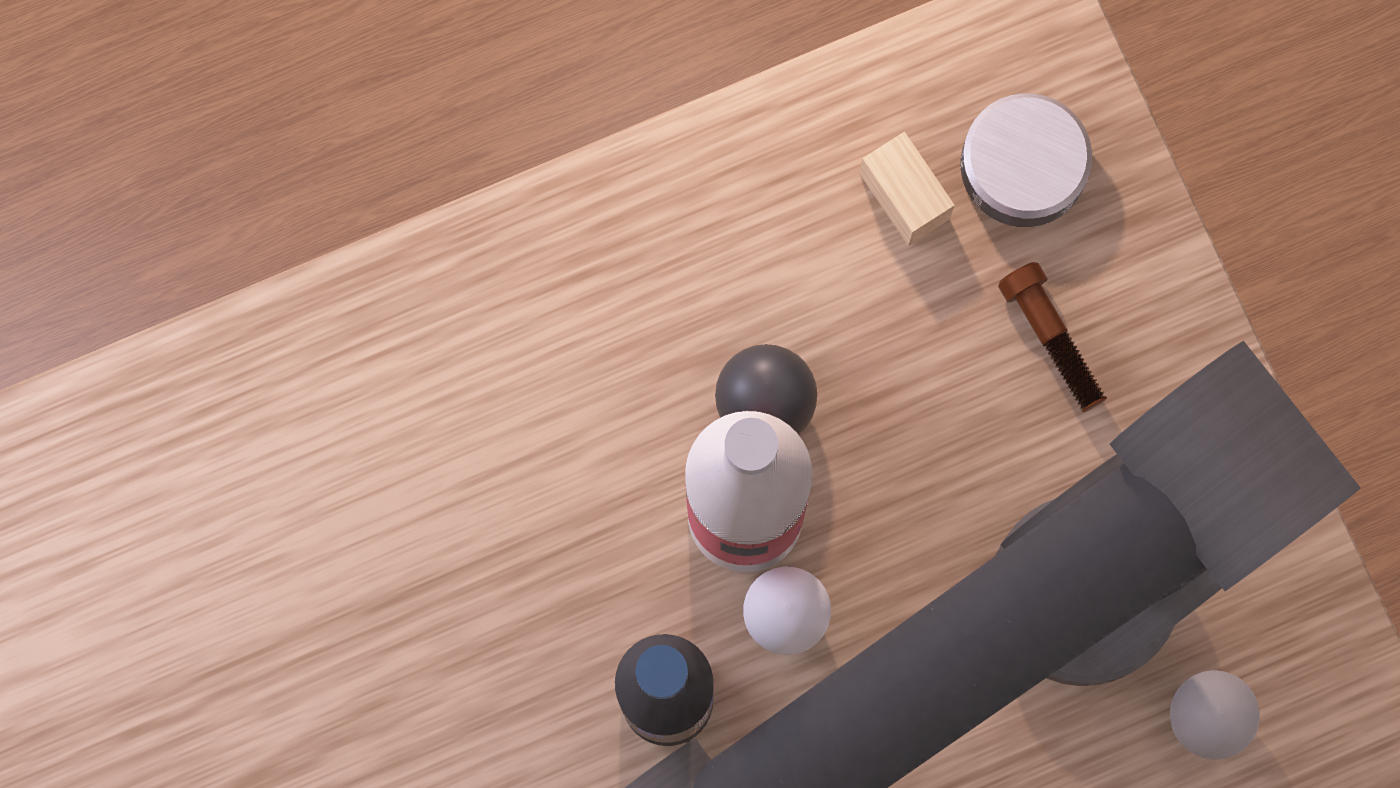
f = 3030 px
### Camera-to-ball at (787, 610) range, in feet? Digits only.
6.3

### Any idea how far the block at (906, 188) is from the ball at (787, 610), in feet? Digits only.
1.0

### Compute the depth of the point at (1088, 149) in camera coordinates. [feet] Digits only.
6.6

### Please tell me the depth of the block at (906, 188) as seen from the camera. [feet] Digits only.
6.5

